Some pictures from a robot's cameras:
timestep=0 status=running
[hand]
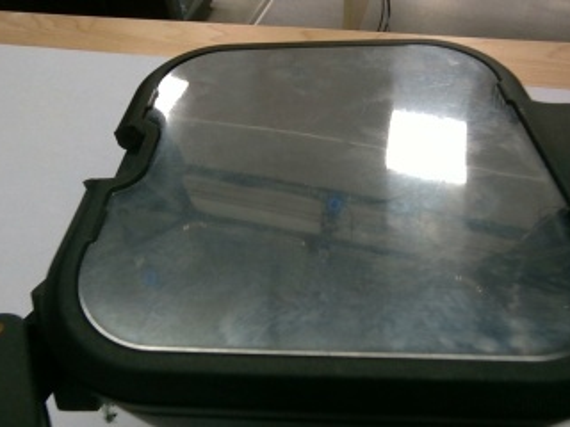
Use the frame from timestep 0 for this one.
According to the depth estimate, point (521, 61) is 25.7 centimeters from the camera.
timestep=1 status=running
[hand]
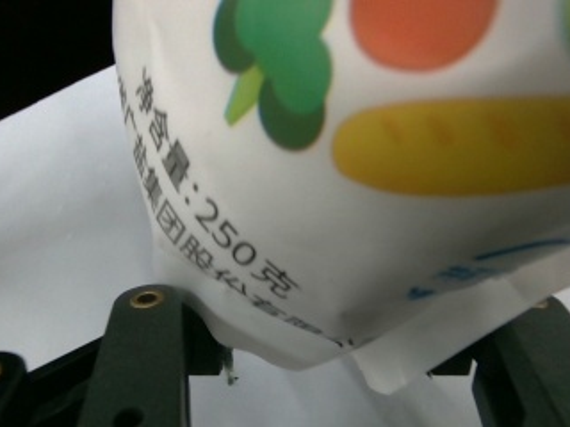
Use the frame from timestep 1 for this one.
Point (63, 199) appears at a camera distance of 21.2 centimeters.
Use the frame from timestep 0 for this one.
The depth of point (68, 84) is 24.5 centimeters.
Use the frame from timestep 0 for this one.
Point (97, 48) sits 31.5 centimeters from the camera.
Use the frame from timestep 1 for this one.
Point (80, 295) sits 16.3 centimeters from the camera.
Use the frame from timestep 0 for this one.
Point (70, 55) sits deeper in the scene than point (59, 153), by 6.5 centimeters.
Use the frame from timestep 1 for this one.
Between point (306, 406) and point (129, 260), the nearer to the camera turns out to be point (306, 406).
